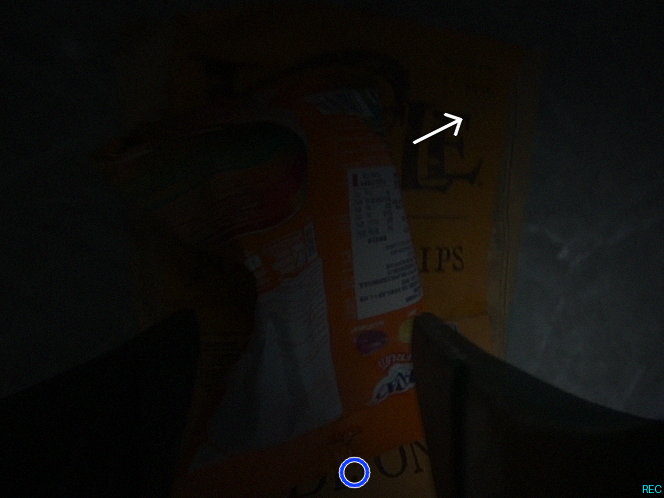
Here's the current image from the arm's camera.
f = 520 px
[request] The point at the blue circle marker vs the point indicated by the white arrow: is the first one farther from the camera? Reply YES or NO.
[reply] NO
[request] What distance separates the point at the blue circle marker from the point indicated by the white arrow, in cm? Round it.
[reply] I get 17 cm.
